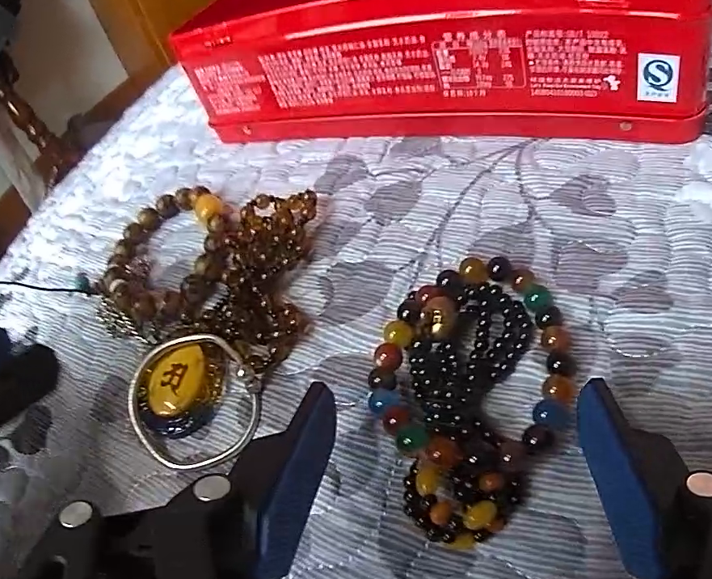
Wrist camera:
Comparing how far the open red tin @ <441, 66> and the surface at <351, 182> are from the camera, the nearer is the open red tin @ <441, 66>.
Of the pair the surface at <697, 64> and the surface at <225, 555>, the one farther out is the surface at <697, 64>.
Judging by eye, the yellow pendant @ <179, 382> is 16cm from the camera.
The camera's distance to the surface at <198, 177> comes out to 25cm.
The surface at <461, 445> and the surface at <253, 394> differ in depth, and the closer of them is the surface at <461, 445>.
